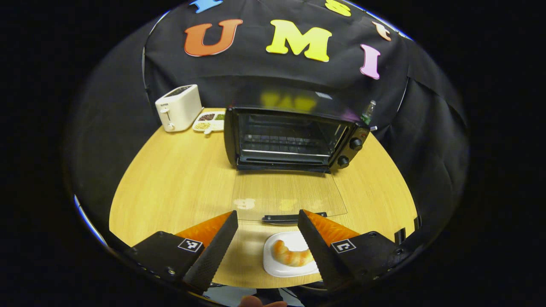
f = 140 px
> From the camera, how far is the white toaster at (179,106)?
approx. 14.5 in
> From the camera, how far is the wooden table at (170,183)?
approx. 11.3 in
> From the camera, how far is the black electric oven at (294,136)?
approx. 16.1 in
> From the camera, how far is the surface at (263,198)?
approx. 11.9 in
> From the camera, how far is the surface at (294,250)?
approx. 8.3 in
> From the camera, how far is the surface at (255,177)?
approx. 13.6 in
